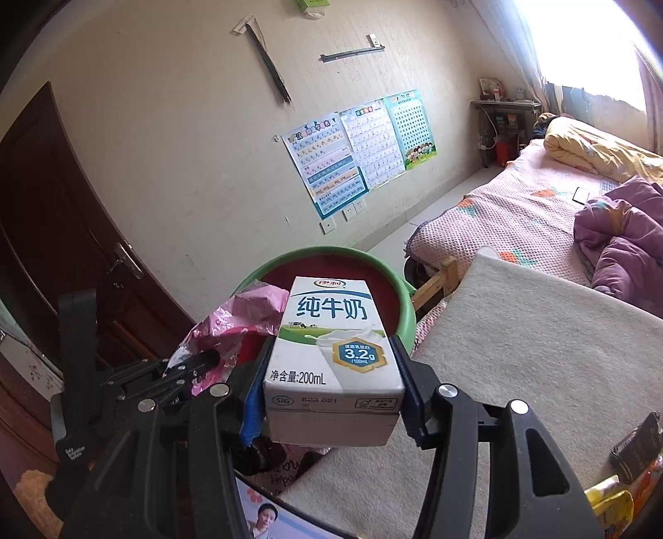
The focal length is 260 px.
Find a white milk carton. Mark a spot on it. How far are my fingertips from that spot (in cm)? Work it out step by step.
Where the fingertips would meet: pixel (334, 350), depth ≈ 12.9 cm
White milk carton: pixel (332, 379), depth ≈ 8.5 cm
Forward = object depth - fingertip depth = 8.5 - 12.9 = -4.4 cm
Right of the fingertips ≈ -0.1 cm
Down from the fingertips ≈ -0.2 cm
Straight-line distance = √(forward² + right² + down²) = √((-4.4)² + (-0.1)² + (-0.2)²) = 4.4 cm
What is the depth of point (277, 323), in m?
0.214
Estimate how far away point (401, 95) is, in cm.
143.8
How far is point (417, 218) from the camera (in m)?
1.896
